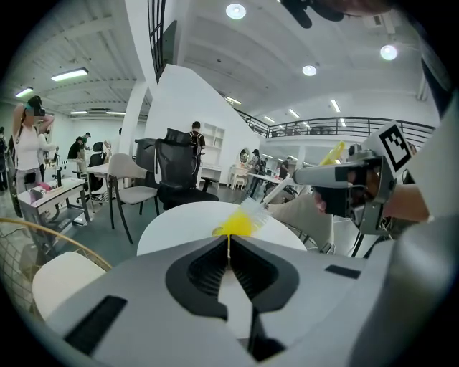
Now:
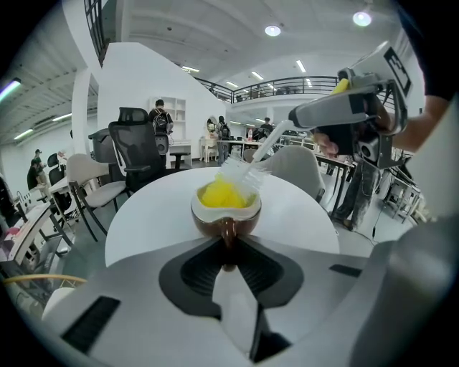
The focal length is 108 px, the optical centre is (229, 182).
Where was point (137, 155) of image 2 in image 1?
[173, 173]
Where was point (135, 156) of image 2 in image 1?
[171, 173]
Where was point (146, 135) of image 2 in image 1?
[185, 156]
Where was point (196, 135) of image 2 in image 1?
[228, 162]
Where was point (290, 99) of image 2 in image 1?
[323, 140]
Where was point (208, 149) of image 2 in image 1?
[236, 177]
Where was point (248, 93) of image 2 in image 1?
[283, 130]
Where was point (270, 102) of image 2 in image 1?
[303, 141]
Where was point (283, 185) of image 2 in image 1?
[287, 234]
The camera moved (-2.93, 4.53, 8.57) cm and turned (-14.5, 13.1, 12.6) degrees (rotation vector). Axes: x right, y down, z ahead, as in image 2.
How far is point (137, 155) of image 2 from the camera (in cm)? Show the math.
Match in image 1: (173, 173)
Lens distortion: too large to triangulate
Estimated depth: about 81.1 cm
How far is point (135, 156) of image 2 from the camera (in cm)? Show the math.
Match in image 1: (171, 173)
Lens distortion: too large to triangulate
Estimated depth: about 79.0 cm
